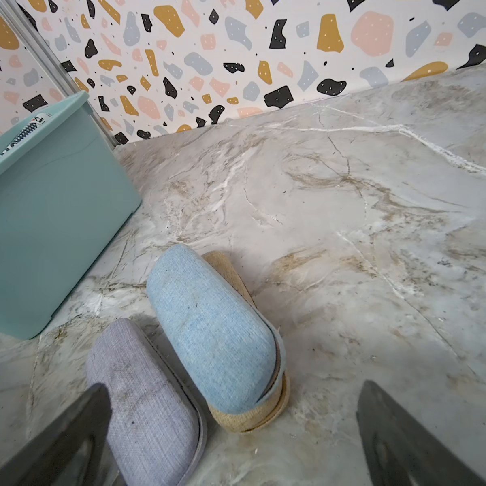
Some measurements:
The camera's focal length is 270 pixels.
Input: 4 centimeters forward along the gripper axis — would that still leave it short of the light blue case at pixel (212,328)?
A) No B) Yes
Output: B) Yes
